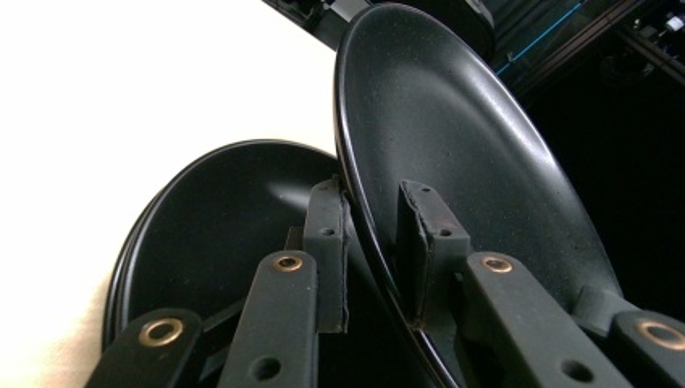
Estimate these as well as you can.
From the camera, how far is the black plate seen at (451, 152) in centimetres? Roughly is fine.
20 cm
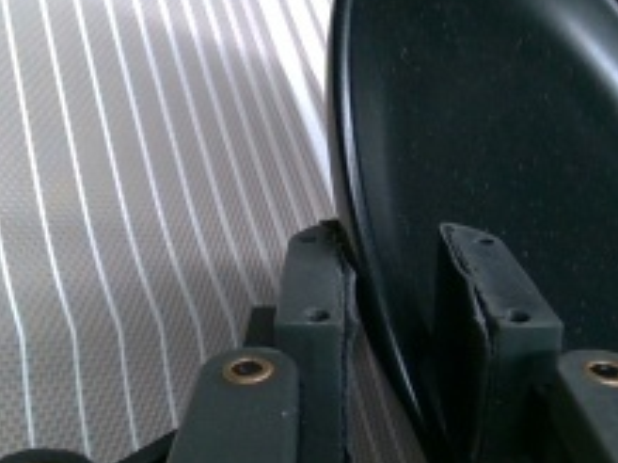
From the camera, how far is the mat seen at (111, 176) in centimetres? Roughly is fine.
20 cm
